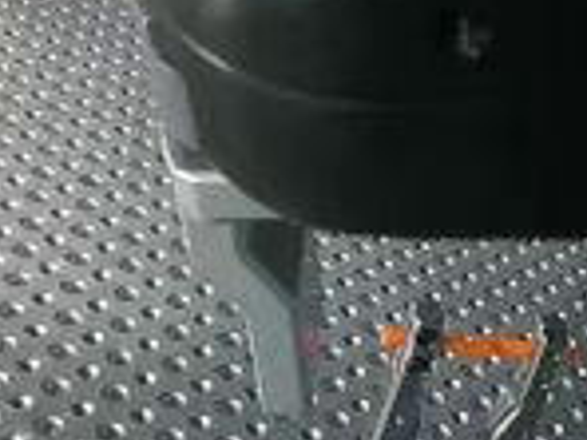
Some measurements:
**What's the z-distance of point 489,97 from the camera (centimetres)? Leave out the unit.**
8.4

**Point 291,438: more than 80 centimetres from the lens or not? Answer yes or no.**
No.

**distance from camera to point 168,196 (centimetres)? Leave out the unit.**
54.9

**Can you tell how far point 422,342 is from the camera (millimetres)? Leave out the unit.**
215

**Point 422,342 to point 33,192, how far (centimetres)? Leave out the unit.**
34.3

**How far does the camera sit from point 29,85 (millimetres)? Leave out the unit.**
609

